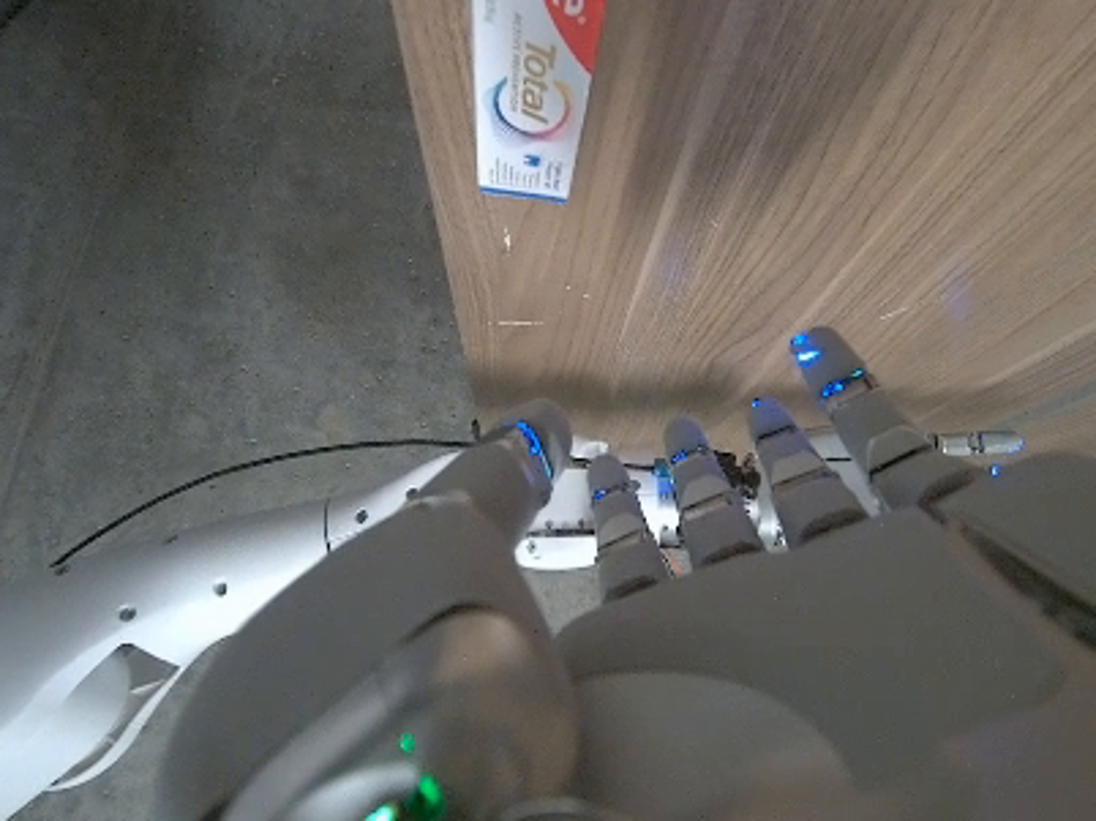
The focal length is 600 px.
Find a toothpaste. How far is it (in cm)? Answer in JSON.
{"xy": [538, 36], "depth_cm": 16.9}
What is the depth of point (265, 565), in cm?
44.9
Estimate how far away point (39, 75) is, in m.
0.956
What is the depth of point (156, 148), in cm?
95.4
